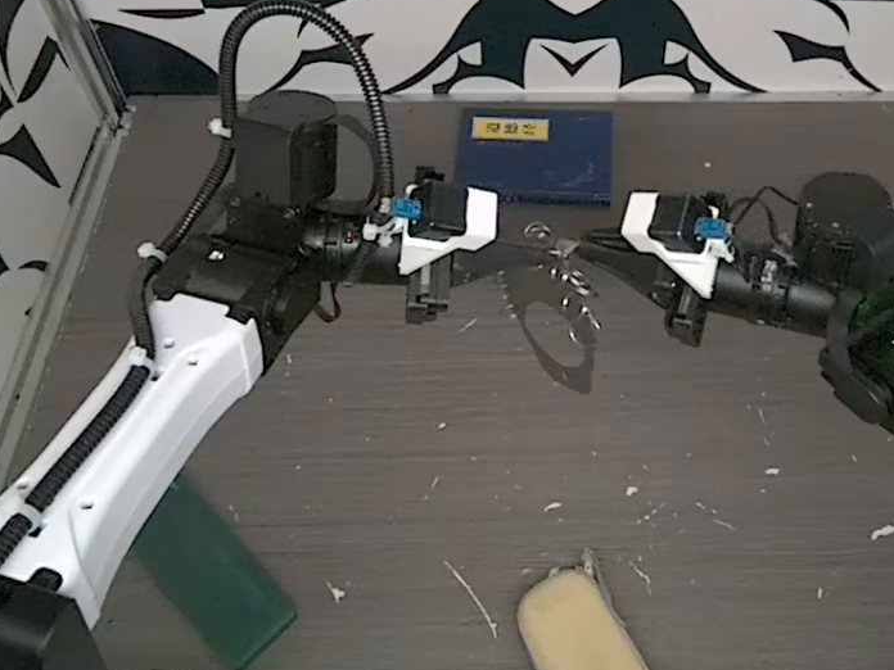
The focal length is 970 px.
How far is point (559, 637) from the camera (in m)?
0.800
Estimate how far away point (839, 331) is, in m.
0.620
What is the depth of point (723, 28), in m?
1.196
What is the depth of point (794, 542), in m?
0.881
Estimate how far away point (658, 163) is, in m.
1.142
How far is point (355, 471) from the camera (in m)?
0.947
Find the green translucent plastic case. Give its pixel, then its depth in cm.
(242, 612), 83.4 cm
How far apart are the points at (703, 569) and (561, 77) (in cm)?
63.3
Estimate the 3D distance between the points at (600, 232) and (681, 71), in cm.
58.1
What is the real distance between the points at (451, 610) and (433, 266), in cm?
37.7
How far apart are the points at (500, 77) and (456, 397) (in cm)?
45.9
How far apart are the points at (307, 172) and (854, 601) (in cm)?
60.8
